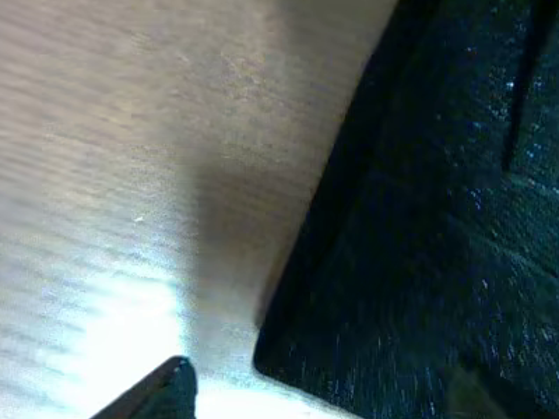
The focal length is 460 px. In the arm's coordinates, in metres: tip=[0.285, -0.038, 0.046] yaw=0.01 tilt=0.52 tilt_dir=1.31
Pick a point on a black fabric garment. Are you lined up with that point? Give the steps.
Black fabric garment: pixel (556, 274)
Where the gripper would land: (286, 326)
Gap right in the picture ≈ 0.094 m
Gap up in the picture ≈ 0.017 m
Picture right, in the arm's axes = (cos(yaw), sin(yaw)) = (cos(0.01), sin(0.01)) = (1.000, 0.010)
Picture up, in the arm's axes = (-sin(yaw), cos(yaw)) = (-0.010, 1.000)
Move = gap right × picture right + gap up × picture up = 0.094 × (1.000, 0.010) + 0.017 × (-0.010, 1.000) = (0.094, 0.018) m
Goal = tip + move = (0.285, -0.038) + (0.094, 0.018) = (0.379, -0.020) m
Length of the move = √(0.094² + 0.018²) = 0.096 m
Lined up (within 0.02 m)? 0.096 ≥ 0.02, so no
